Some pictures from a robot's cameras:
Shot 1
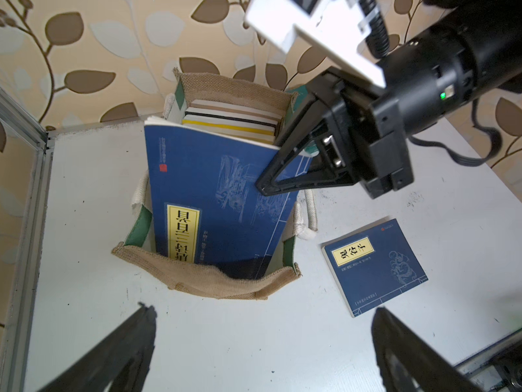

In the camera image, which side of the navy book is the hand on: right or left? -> left
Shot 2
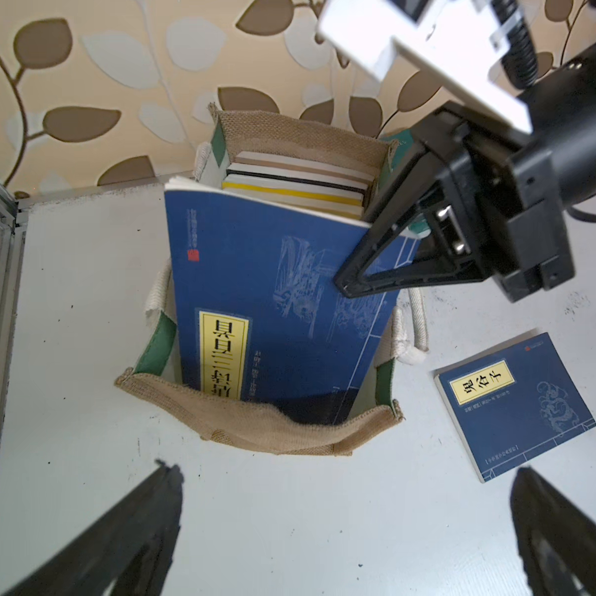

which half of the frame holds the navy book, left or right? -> right
